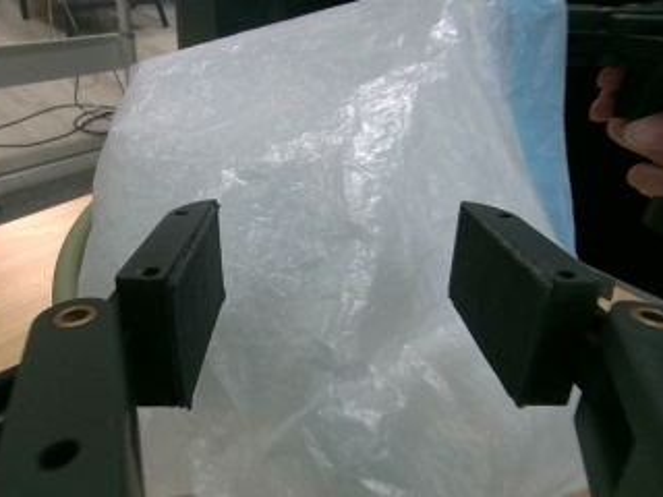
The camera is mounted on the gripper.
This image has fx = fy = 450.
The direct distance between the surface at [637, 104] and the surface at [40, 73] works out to 1.98 m.
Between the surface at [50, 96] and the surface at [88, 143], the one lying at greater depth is the surface at [50, 96].
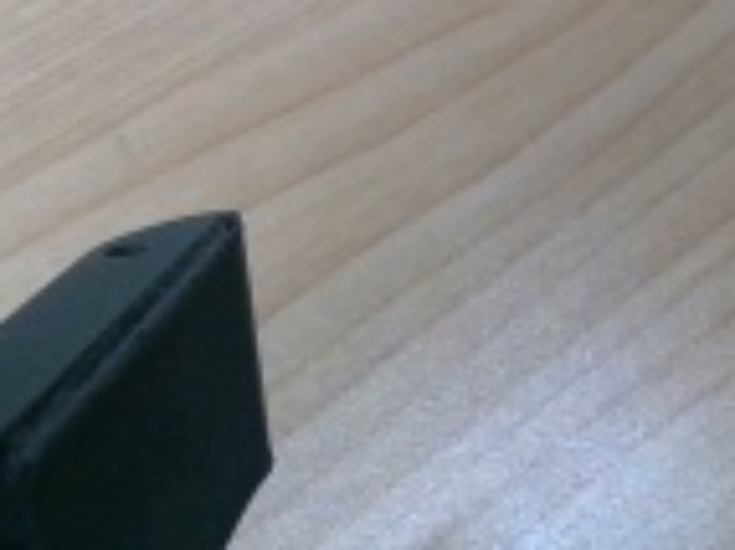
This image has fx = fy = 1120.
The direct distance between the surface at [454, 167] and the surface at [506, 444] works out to 0.04 m.
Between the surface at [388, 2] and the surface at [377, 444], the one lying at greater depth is the surface at [388, 2].
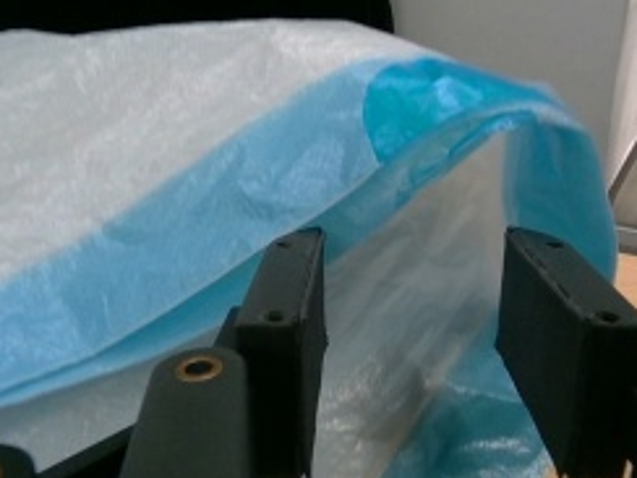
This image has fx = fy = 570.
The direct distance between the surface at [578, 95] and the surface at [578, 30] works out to 0.19 m.
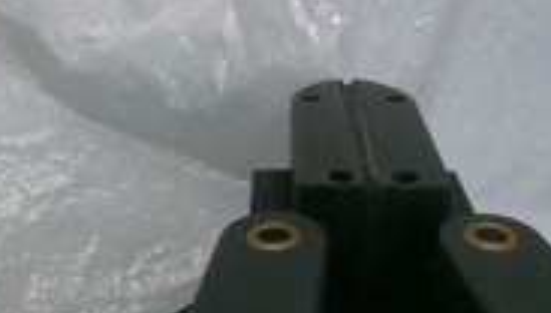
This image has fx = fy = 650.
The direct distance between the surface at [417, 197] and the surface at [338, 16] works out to 0.08 m.
